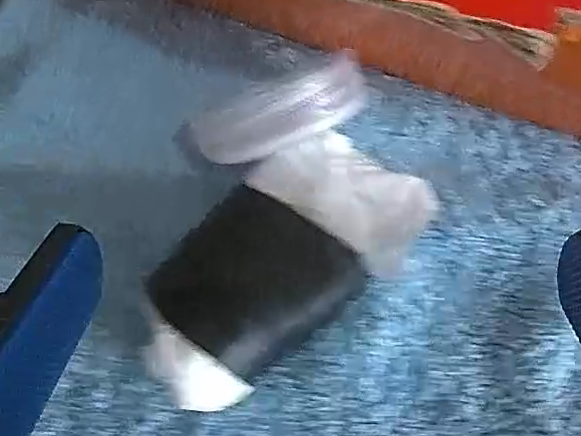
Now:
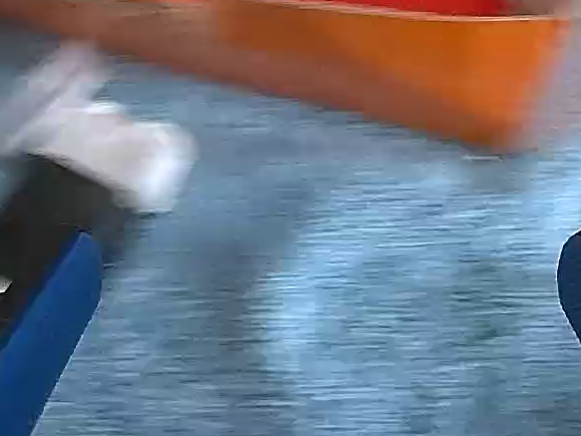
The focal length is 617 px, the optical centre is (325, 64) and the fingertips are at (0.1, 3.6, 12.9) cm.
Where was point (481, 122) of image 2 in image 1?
out of view
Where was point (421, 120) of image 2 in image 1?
out of view
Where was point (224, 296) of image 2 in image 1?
[502, 354]
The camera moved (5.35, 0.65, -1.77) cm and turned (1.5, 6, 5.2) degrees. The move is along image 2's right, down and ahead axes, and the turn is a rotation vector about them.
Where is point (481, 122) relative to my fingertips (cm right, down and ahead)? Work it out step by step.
Match in image 1: out of view, so can't triangulate
Estimated depth: about 14.6 cm
Right of the camera = (x - centre x) * depth / focal length = (481 - 325) * 14.6 / 617 = 3.7 cm
Down from the camera = (y - centre y) * depth / focal length = (122 - 64) * 14.6 / 617 = 1.4 cm
From the fingertips = (right, down, depth) - fingertips = (3.7, 1.4, 14.6) - (0.1, 3.6, 12.9) = (3.6, -2.2, 1.7) cm
If I closed now, would that point be between the fingertips? no
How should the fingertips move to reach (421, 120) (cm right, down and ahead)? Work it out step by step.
Match in image 1: out of view, so can't triangulate
Estimated depth: about 15.4 cm
Right of the camera = (x - centre x) * depth / focal length = (421 - 325) * 15.4 / 617 = 2.4 cm
Down from the camera = (y - centre y) * depth / focal length = (120 - 64) * 15.4 / 617 = 1.4 cm
From the fingertips = (right, down, depth) - fingertips = (2.4, 1.4, 15.4) - (0.1, 3.6, 12.9) = (2.3, -2.2, 2.5) cm
If I closed now, would that point be between the fingertips? no
